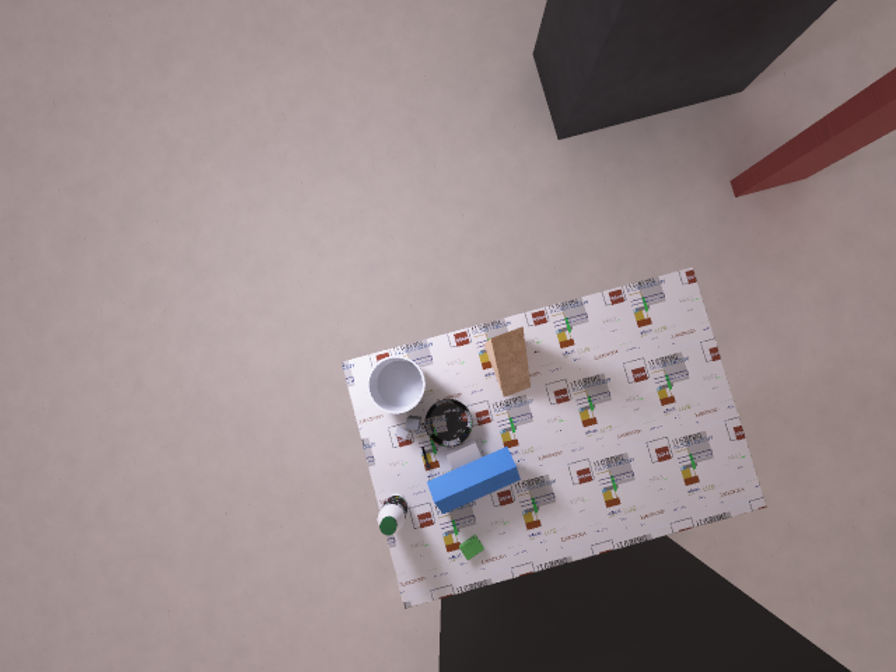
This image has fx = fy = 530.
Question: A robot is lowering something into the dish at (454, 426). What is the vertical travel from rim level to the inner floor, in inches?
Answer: 1.2 inches

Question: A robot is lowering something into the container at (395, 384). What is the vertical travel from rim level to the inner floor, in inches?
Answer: 3.4 inches

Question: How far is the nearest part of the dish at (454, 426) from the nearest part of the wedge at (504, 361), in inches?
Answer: 3.1 inches

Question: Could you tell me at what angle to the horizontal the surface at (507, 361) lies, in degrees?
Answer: 57 deg

